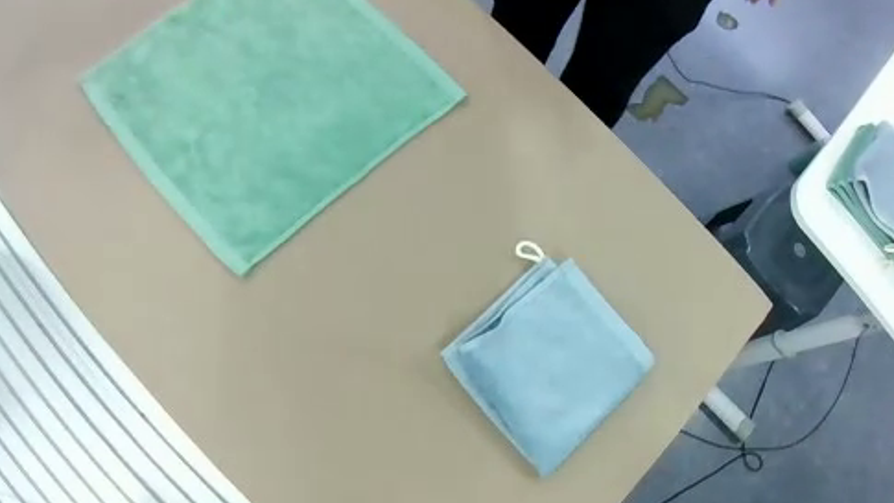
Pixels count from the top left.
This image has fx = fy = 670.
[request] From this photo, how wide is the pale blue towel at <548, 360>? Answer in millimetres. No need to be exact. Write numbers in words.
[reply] one hundred eighty-three millimetres
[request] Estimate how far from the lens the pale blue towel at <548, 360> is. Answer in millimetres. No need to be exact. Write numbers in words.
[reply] seven hundred eleven millimetres
